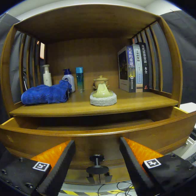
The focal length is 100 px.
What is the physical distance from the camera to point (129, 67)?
398 mm

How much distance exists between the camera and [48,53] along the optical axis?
19.80 inches

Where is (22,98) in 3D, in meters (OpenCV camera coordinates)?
(-0.260, -0.003, 0.268)

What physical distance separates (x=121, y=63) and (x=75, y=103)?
361mm

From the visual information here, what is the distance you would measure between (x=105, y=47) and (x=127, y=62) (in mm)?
230

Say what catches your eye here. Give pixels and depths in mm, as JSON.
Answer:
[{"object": "small lidded pot", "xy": [101, 80], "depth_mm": 485}, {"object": "blue-capped white bottle", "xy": [68, 78], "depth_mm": 483}, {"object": "round grey sponge", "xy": [102, 99], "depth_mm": 254}, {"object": "folded blue towel", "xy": [46, 94], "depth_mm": 283}, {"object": "countertop", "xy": [135, 102], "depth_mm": 275}, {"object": "white pump bottle", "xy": [47, 75], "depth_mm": 463}]

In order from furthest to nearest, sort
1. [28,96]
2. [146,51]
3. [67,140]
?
[146,51]
[28,96]
[67,140]

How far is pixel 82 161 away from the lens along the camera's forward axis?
0.149 m

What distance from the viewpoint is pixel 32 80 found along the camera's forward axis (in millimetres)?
373

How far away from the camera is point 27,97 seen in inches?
10.64

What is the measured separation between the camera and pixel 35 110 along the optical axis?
248 mm

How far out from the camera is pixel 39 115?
224 mm

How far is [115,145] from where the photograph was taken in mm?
145

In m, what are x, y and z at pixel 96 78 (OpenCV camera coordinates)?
(-0.009, -0.137, 0.575)

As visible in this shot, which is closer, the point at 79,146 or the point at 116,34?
the point at 79,146

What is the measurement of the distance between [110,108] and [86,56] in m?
0.437

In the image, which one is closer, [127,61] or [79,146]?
[79,146]

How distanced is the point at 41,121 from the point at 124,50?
0.547 meters
